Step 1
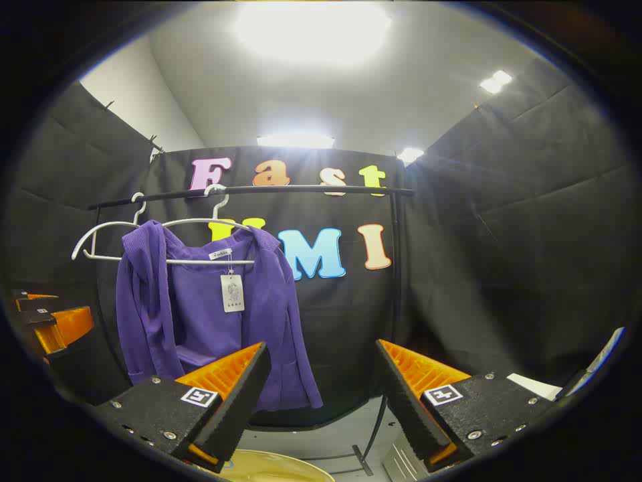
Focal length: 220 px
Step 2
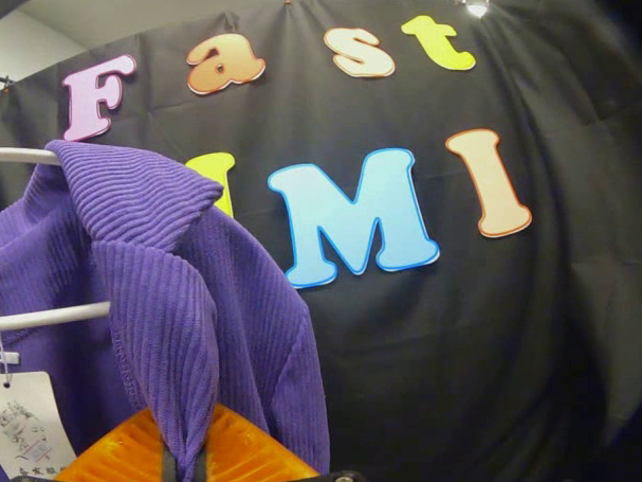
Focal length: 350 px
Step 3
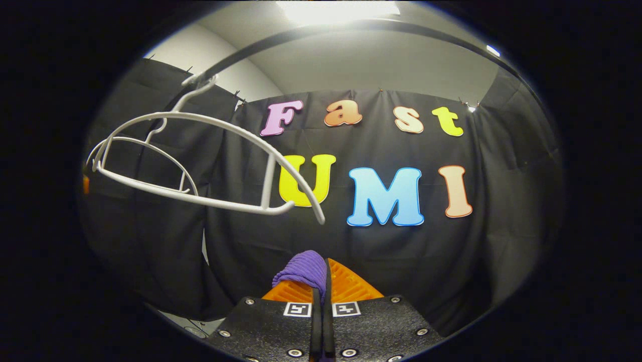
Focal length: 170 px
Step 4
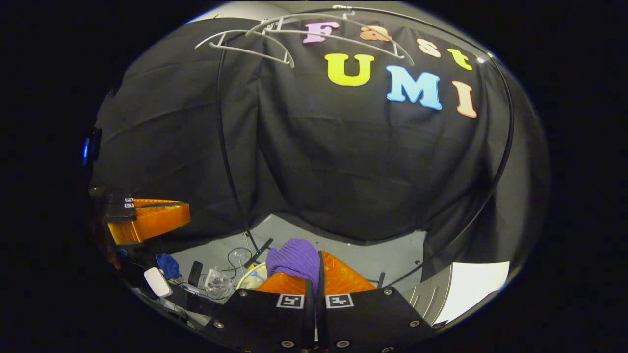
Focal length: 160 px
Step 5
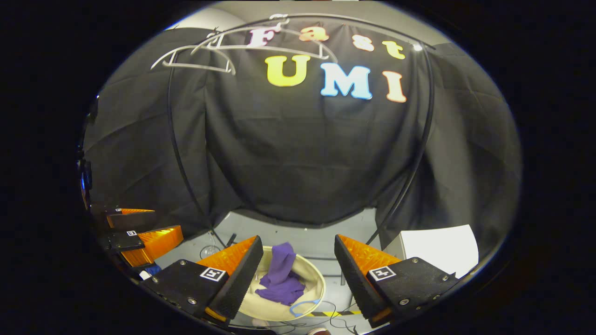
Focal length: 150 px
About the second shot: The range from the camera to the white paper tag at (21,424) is 3.6 inches.
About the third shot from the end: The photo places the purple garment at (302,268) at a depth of 4.2 inches.
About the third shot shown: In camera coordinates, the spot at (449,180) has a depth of 22.9 inches.
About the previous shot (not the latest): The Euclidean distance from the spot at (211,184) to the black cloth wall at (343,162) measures 33.4 inches.
